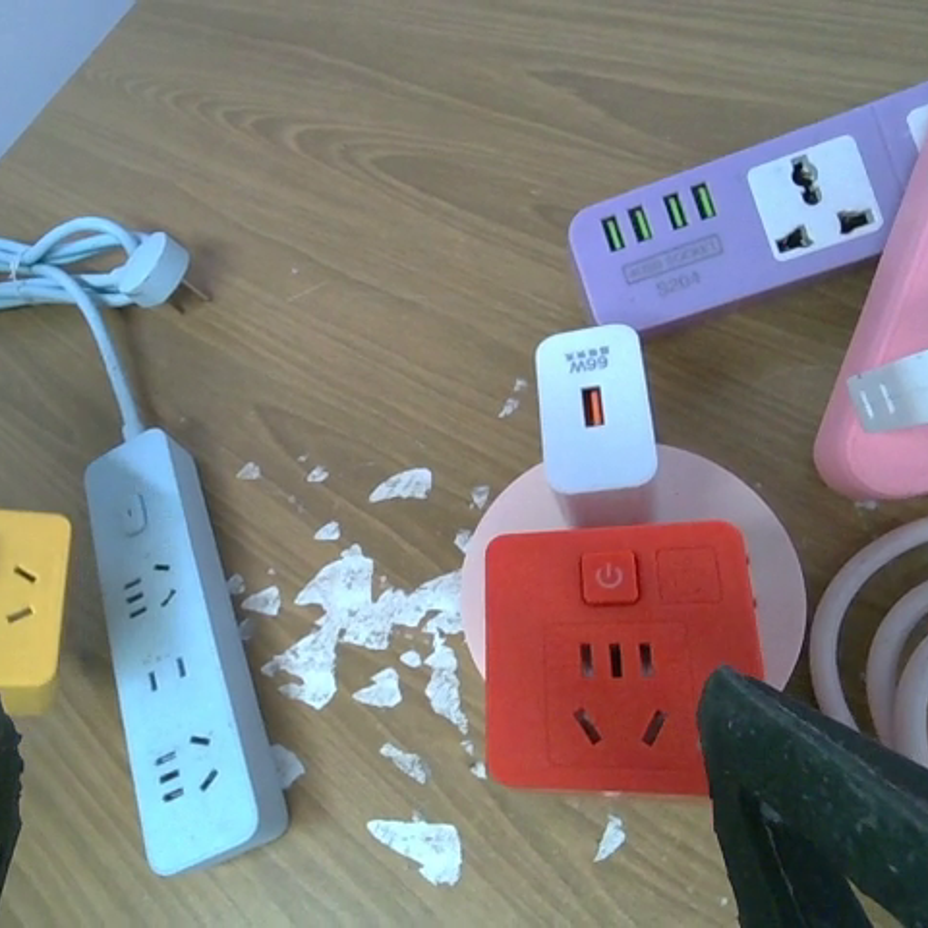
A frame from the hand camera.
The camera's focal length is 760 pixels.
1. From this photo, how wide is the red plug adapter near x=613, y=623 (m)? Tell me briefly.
Maybe 0.06 m.
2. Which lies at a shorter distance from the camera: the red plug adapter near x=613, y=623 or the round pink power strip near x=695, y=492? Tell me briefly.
The red plug adapter is the nearer one.
